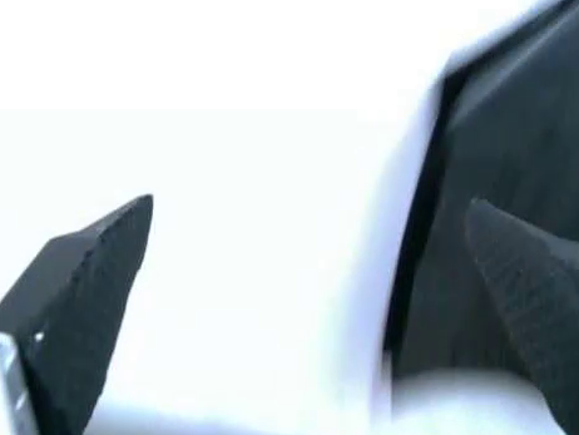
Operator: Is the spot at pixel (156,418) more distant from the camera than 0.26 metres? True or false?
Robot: True.
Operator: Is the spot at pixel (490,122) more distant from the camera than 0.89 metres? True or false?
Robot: False.
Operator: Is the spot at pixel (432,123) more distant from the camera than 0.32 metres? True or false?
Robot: True.
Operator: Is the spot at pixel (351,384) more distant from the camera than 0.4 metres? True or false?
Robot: True.
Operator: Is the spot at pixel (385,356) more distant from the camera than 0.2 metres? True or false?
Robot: True.
